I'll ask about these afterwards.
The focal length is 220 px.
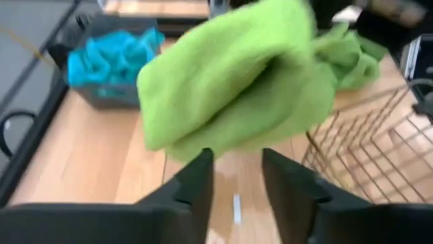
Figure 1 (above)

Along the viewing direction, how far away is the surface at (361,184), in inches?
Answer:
Approximately 13.8 inches.
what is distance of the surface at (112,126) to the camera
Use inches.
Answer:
Estimated at 16.2 inches.
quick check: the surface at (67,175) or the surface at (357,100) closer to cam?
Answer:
Should be the surface at (67,175).
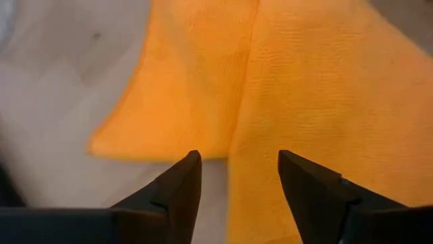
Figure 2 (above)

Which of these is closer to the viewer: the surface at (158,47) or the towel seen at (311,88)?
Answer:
The towel seen at (311,88) is closer to the camera.
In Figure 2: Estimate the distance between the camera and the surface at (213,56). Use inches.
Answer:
Maybe 5.8 inches.
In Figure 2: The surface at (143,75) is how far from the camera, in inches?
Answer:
I'd say 6.9 inches.
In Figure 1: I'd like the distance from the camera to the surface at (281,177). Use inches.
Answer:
3.3 inches, roughly.
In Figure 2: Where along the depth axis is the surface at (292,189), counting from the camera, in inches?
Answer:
Looks like 3.5 inches.
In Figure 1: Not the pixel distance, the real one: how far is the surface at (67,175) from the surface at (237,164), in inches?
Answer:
11.0 inches
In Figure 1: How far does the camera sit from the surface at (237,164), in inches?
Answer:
14.5 inches, roughly.
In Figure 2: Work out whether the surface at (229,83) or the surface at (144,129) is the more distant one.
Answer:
The farther one is the surface at (144,129).
